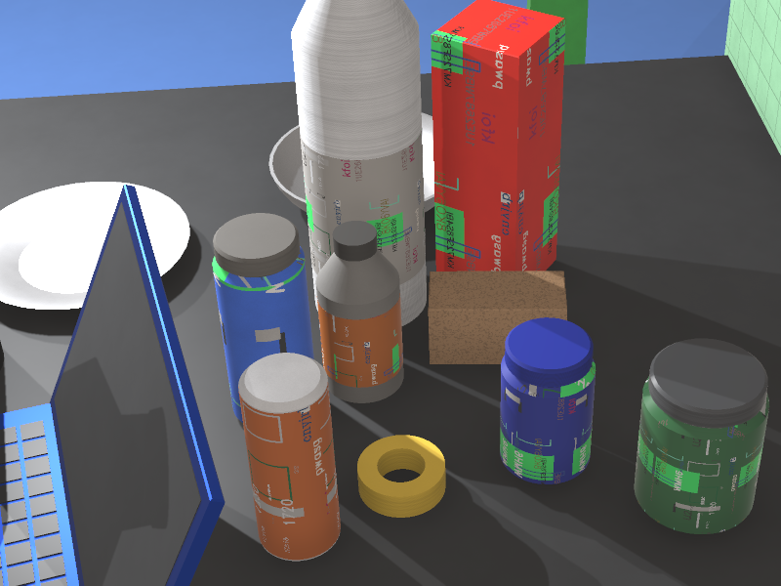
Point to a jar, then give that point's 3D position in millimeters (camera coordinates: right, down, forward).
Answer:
[547, 400], at (99, 68, 884)

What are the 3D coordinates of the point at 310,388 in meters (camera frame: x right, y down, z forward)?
(-0.046, 0.056, 0.820)

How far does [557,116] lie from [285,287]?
0.886 ft

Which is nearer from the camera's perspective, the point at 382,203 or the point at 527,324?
the point at 527,324

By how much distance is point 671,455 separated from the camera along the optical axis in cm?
85.9

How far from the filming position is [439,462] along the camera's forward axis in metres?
0.930

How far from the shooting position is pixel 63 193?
1216mm

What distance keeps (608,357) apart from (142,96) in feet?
1.916

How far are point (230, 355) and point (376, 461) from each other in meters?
0.123

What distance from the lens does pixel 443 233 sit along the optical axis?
1096 millimetres

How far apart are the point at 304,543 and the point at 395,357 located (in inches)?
6.89

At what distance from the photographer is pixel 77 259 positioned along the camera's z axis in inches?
45.59

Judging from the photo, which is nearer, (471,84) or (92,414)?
(92,414)

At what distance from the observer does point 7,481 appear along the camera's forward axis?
3.087ft

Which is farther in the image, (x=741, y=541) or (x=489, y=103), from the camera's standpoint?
(x=489, y=103)

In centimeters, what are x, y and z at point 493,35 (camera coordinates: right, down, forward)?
(7.3, -18.1, 99.1)

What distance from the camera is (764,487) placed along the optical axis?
3.040ft

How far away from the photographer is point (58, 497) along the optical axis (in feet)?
3.045
